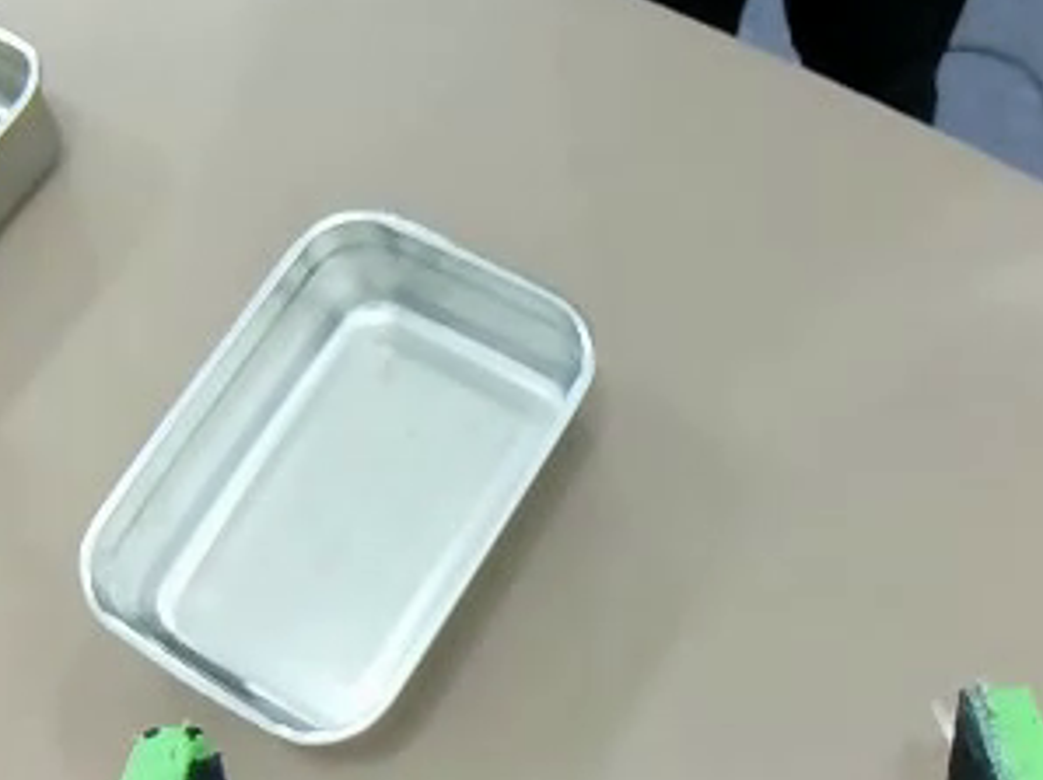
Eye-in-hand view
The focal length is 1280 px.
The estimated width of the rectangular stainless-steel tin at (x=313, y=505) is 12.8 cm.
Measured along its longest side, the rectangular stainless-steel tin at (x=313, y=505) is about 19.1 cm.
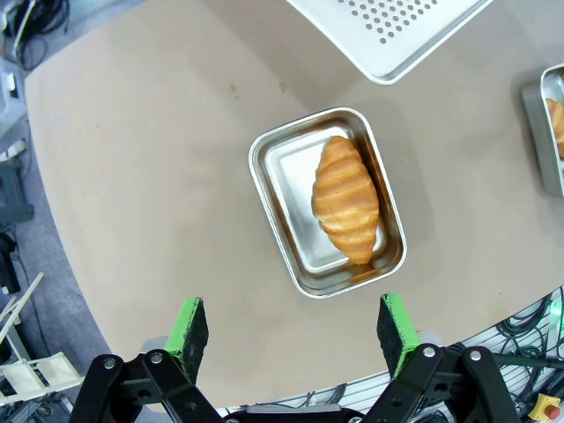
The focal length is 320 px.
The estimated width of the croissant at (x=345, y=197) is 7.1 cm.
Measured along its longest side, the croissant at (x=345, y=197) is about 12.8 cm.
